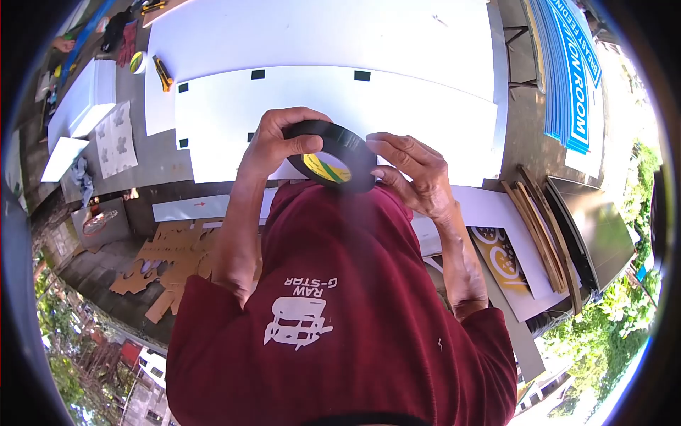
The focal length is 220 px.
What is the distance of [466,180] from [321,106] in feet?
1.41

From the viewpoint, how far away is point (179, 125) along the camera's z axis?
45.4 cm

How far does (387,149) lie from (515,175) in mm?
1675

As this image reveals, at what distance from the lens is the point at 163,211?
1.45m

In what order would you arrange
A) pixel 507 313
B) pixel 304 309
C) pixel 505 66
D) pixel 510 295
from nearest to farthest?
pixel 304 309, pixel 505 66, pixel 507 313, pixel 510 295

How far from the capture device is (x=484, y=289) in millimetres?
324

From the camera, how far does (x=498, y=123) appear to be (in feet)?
1.45

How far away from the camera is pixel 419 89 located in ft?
1.39

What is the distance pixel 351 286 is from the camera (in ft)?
0.72

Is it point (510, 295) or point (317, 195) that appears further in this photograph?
point (510, 295)

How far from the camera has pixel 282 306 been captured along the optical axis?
209 millimetres

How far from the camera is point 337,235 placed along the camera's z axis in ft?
0.97

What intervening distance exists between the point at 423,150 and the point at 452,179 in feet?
1.16

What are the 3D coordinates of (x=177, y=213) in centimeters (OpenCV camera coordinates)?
(-130.6, -4.8, 146.2)

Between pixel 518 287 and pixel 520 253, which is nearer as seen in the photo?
pixel 518 287

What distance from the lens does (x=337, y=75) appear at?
1.359 ft

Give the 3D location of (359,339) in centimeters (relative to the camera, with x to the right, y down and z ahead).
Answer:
(2.1, 10.3, 16.7)

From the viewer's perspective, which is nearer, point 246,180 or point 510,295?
point 246,180

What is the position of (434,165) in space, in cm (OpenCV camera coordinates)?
(11.6, -6.4, 23.2)

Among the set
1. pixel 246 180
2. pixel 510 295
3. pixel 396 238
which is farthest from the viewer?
pixel 510 295

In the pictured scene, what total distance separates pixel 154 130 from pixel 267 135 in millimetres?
542

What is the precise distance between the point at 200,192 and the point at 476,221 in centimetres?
193.6

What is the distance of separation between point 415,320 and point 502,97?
0.63 metres
